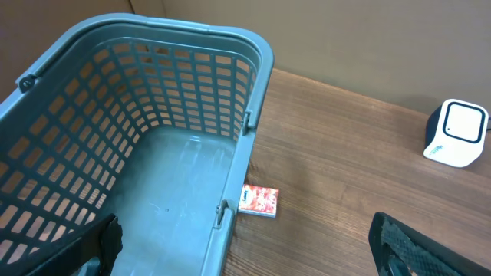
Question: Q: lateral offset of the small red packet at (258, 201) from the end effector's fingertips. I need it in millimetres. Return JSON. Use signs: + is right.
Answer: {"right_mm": 24}

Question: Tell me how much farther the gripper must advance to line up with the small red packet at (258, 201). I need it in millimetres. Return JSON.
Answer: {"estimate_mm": 303}

